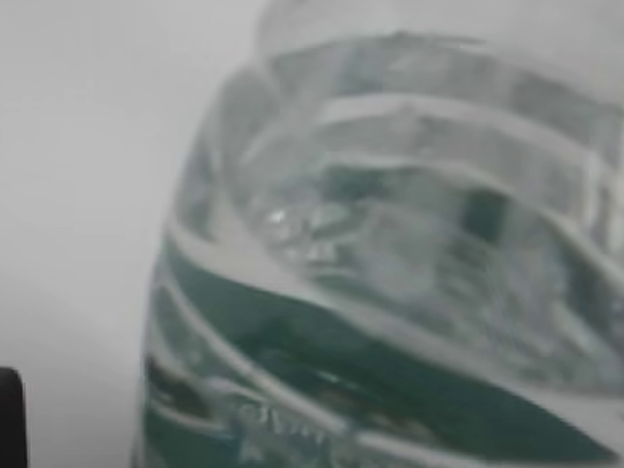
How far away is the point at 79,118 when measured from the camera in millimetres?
256

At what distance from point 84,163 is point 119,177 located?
0.012m

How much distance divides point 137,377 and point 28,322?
0.098ft

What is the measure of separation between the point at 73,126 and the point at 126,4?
9.1 centimetres

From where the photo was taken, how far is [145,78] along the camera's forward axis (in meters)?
0.285

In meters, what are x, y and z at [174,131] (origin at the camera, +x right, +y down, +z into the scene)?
(-0.047, -0.035, 0.266)

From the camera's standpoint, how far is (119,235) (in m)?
0.222

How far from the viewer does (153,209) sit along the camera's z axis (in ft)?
0.769

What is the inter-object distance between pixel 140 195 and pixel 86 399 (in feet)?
0.246

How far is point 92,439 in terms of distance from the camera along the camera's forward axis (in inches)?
6.88

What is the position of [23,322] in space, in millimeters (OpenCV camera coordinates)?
(-70, 21, 191)

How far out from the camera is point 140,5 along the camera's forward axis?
323mm

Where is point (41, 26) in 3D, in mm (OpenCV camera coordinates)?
(-101, -77, 290)

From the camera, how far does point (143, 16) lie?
317mm

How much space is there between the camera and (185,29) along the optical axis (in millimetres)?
320

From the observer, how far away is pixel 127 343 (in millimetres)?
197
